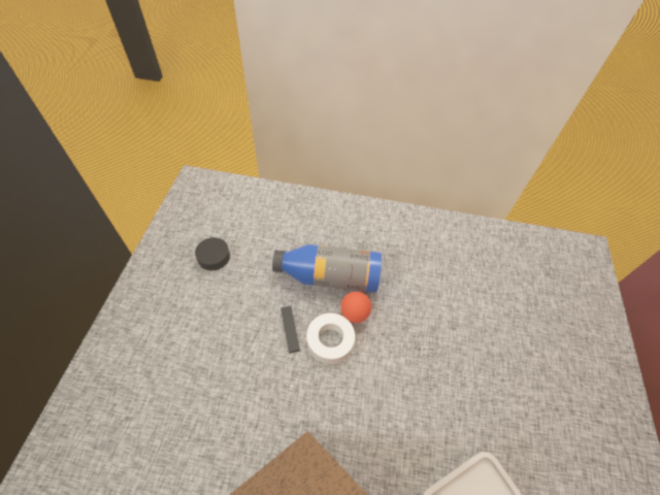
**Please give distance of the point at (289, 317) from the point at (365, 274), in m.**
roughly 0.113 m

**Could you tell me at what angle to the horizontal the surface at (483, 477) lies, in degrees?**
roughly 0 deg

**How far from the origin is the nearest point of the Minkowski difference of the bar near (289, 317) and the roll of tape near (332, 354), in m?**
roughly 0.010 m

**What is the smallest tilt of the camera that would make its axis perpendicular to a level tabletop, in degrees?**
roughly 35 deg

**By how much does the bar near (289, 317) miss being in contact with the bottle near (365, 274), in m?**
roughly 0.032 m

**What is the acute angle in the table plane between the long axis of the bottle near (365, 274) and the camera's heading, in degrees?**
roughly 87 deg

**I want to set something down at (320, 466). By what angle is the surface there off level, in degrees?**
roughly 49 deg

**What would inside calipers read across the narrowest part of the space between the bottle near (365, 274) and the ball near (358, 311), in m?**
roughly 0.005 m

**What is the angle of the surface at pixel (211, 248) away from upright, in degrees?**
roughly 90 deg

